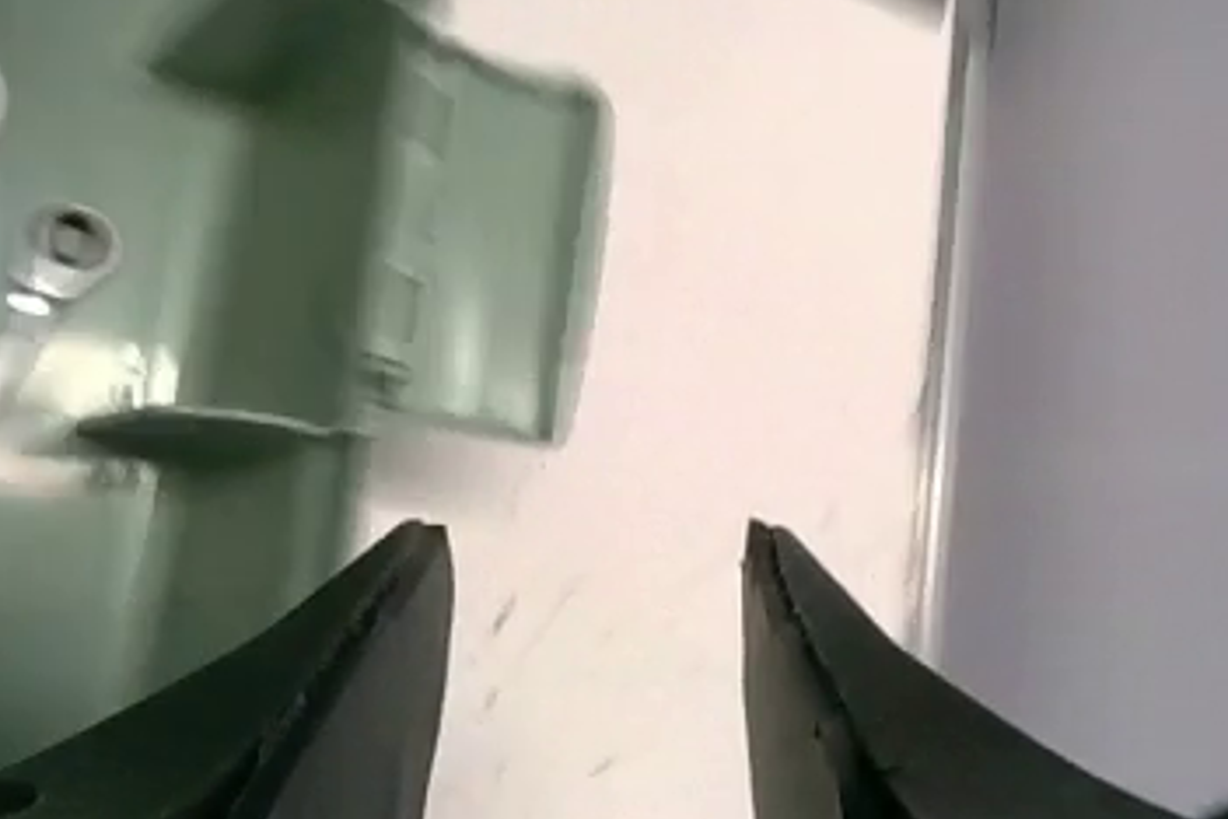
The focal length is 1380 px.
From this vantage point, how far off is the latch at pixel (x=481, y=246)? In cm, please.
I'd say 32.7 cm.
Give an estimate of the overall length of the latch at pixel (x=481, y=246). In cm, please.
9.1 cm, roughly.
